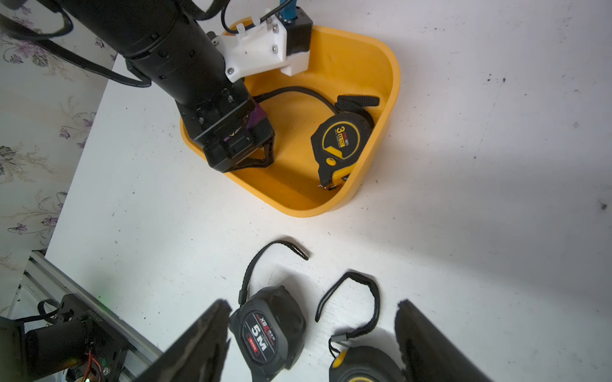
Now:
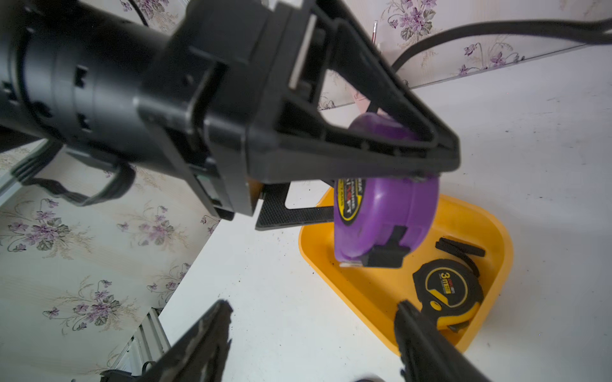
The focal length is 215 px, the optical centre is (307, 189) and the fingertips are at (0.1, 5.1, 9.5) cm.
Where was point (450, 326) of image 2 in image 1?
[344, 178]
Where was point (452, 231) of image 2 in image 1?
[351, 87]
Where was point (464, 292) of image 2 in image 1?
[357, 141]
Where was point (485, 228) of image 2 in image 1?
[379, 67]
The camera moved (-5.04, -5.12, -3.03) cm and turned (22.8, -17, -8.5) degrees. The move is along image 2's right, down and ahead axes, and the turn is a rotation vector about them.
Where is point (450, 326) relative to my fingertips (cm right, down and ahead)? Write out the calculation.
Match in image 1: (344, 178)
Lens distortion: small, but non-square pixels can throw off triangulation
Depth by eye: about 21.4 cm
Right of the camera: about 14.2 cm
Down from the camera: about 12.8 cm
From the fingertips = (right, down, depth) - fingertips = (14.2, 12.8, 21.4) - (0.1, 5.1, 9.5) = (14.1, 7.7, 11.9) cm
Between the fingers? no
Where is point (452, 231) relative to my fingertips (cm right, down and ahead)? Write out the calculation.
Match in image 1: (351, 87)
Lens distortion: small, but non-square pixels can throw off triangulation
Depth by eye: about 28.0 cm
Right of the camera: about 18.9 cm
Down from the camera: about 5.1 cm
From the fingertips = (right, down, depth) - fingertips = (18.9, 5.1, 28.0) - (0.1, 5.1, 9.5) = (18.8, 0.0, 18.5) cm
Between the fingers? no
